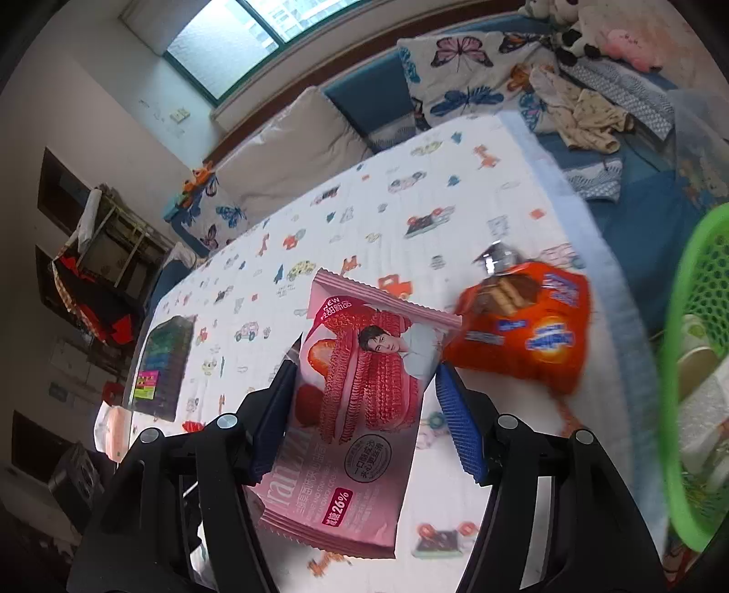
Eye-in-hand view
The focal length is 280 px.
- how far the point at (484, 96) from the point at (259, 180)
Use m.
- 0.909 m
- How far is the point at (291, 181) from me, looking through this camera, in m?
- 1.000 m
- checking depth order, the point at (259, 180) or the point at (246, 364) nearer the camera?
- the point at (246, 364)
